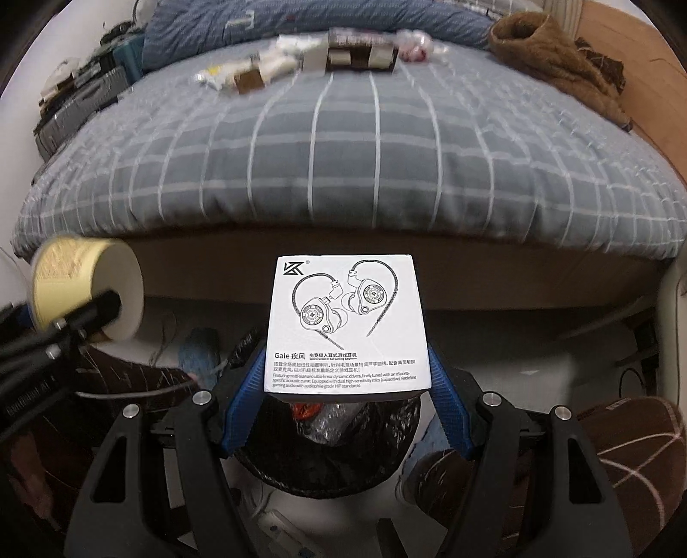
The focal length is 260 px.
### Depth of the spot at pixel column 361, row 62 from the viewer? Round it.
10 in

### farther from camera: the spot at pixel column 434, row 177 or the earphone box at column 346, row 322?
the spot at pixel column 434, row 177

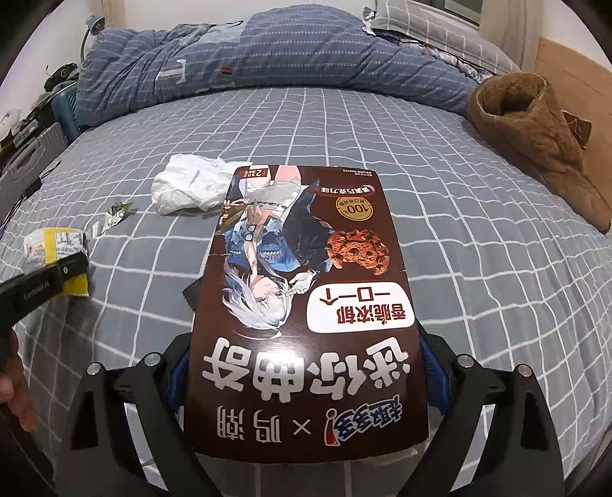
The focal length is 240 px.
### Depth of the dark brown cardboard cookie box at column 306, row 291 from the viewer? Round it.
4 in

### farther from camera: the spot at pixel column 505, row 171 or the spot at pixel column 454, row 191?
the spot at pixel column 505, row 171

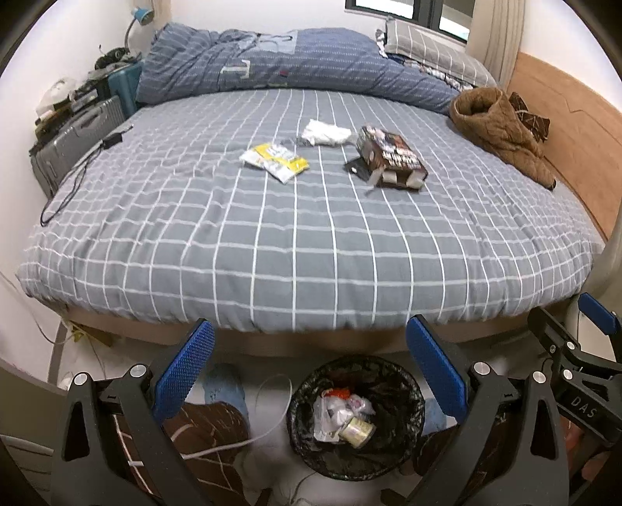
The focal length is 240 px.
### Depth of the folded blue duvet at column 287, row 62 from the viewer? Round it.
28 in

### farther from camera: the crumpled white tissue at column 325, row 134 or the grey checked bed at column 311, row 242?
the crumpled white tissue

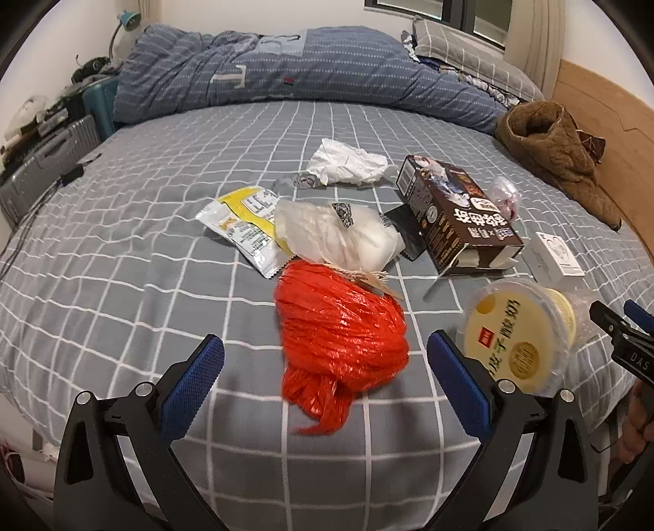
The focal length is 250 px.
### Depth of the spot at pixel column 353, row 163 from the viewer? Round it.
12 in

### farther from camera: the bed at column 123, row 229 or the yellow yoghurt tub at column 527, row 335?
the bed

